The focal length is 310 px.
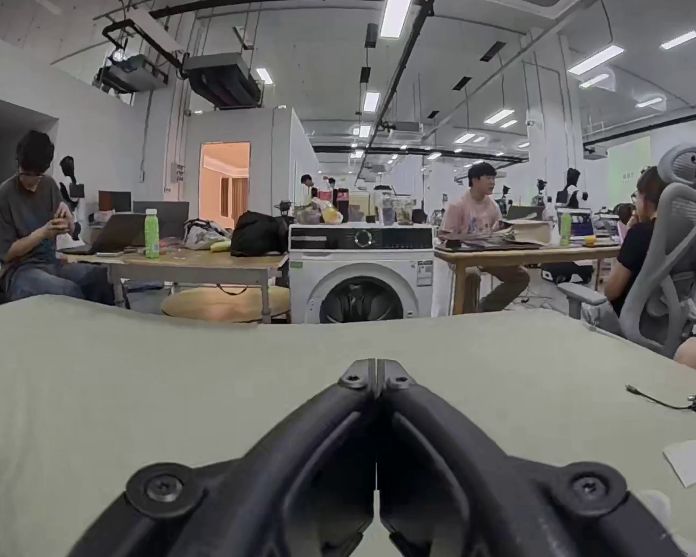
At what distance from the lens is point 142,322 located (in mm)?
834

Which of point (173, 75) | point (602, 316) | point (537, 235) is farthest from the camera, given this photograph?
point (173, 75)

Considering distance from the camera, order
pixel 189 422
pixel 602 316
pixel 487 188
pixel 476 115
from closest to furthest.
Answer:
1. pixel 189 422
2. pixel 602 316
3. pixel 487 188
4. pixel 476 115

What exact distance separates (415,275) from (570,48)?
7.648m

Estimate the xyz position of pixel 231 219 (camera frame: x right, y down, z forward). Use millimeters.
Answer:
(-2622, -1243, 6458)

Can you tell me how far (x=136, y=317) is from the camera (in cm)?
86.7

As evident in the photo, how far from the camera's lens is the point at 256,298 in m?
1.594

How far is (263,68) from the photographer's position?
6.331m

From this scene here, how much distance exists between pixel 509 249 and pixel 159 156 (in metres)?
6.103

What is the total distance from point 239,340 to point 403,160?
7765 millimetres

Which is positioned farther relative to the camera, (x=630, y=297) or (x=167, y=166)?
(x=167, y=166)

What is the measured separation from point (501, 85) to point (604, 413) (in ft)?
26.695

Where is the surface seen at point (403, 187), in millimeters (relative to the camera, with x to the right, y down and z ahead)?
(1433, -2336, 7626)

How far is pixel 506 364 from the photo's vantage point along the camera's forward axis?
605mm

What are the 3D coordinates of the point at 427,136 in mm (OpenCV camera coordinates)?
(2177, -3911, 7655)

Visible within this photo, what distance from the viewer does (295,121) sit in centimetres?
589.5

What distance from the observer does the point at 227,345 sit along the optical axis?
2.451 feet

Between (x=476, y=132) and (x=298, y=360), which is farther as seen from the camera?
(x=476, y=132)

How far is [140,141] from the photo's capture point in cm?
473.7

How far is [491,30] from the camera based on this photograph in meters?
4.610

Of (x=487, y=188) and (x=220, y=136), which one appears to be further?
(x=220, y=136)

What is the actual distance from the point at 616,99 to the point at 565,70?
2036mm

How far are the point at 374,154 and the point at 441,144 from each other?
200.5 cm
